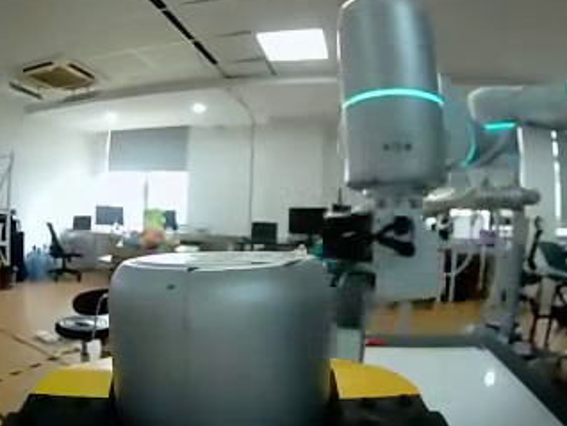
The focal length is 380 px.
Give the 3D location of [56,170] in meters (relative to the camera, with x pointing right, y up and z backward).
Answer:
(-3.391, 0.634, -4.905)

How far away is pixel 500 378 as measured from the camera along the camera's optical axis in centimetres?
52.8

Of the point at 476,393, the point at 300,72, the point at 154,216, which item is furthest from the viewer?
the point at 300,72

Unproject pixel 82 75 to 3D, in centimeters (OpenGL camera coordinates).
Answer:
(-226.7, 158.9, -368.4)

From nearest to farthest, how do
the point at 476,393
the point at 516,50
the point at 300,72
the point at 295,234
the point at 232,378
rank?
1. the point at 232,378
2. the point at 476,393
3. the point at 516,50
4. the point at 300,72
5. the point at 295,234

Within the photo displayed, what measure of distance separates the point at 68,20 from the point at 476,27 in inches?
136.08

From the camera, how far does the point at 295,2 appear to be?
100.44 inches

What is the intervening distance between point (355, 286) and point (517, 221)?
87.37 inches

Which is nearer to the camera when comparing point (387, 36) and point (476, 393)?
point (387, 36)

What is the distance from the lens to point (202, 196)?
5145 mm

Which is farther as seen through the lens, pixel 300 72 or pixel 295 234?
pixel 295 234

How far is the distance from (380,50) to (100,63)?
4.00 meters

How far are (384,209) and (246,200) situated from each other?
15.765ft

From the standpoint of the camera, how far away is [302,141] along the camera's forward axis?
16.518ft

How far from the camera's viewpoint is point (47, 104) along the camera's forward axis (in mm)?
4360

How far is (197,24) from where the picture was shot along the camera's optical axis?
2835mm

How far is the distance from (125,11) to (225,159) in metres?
2.80

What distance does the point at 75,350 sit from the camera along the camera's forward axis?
7.598 feet

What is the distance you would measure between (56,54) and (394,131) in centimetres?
393.2

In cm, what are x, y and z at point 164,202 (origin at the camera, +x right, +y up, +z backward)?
(-168.3, 14.8, -519.4)

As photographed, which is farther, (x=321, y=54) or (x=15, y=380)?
(x=321, y=54)

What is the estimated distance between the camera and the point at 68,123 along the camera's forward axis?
496.3cm

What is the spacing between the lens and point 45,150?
470.3 cm
